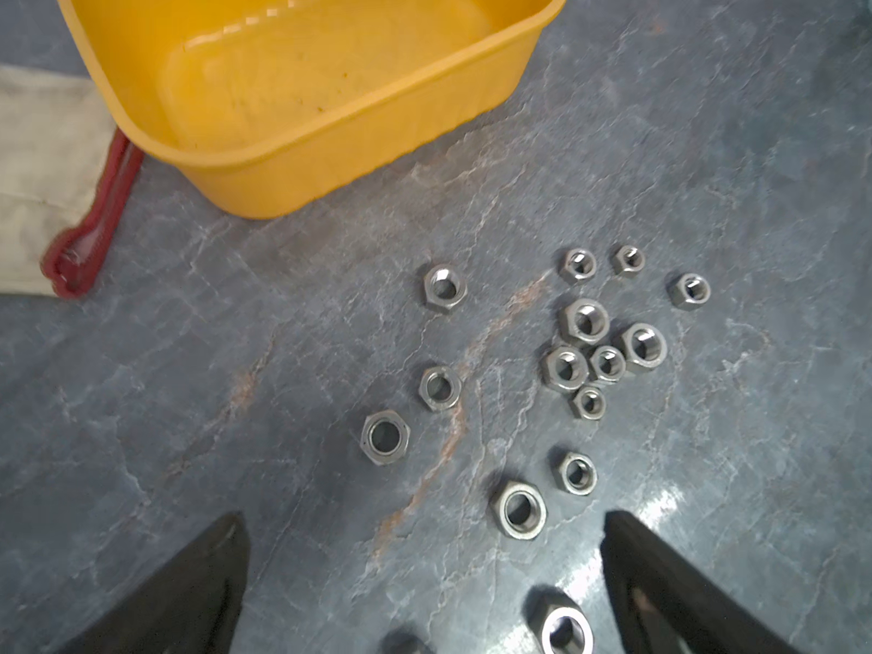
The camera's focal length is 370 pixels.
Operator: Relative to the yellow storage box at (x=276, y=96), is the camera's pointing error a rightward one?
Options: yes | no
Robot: yes
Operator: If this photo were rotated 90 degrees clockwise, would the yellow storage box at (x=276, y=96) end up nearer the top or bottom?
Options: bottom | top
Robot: top
